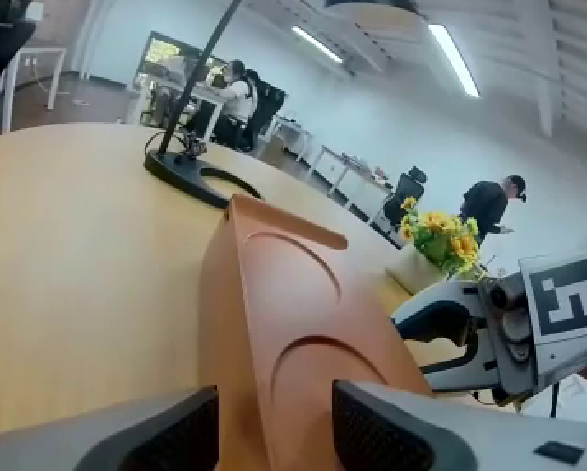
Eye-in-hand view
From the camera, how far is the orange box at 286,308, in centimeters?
Depth: 14.8 cm.

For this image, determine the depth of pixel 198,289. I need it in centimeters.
20.9 cm from the camera.

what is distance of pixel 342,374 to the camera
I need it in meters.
Its depth is about 0.130 m.

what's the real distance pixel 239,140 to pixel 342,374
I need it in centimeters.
Somewhere around 287.3 cm.

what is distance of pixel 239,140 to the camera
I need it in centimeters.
Looks like 268.5 cm.

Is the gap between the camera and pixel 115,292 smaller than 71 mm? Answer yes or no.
no

